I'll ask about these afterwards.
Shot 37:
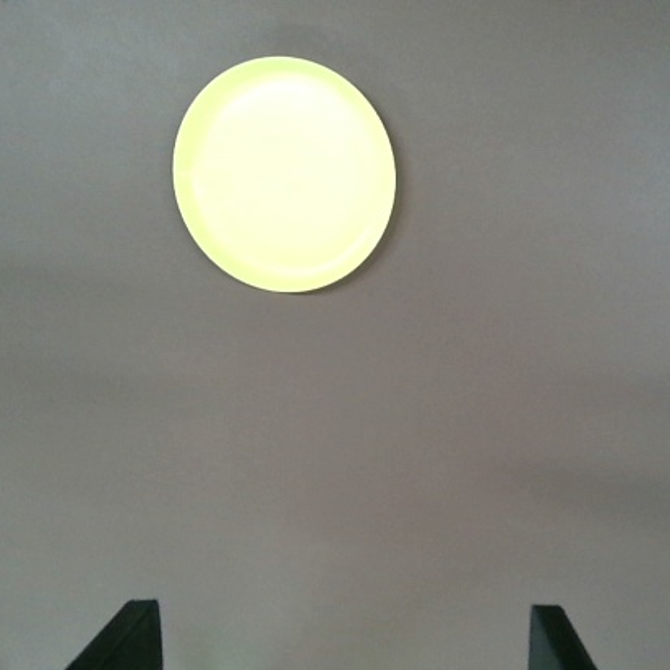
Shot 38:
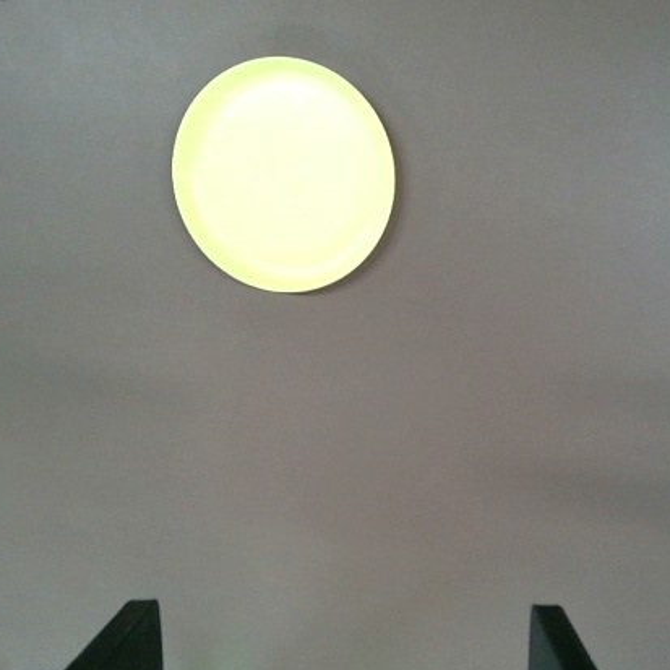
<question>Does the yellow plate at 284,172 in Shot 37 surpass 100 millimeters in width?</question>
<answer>Yep</answer>
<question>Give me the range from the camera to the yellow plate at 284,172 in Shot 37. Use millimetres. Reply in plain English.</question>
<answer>Measured from the camera, the yellow plate at 284,172 in Shot 37 is 527 millimeters away.</answer>
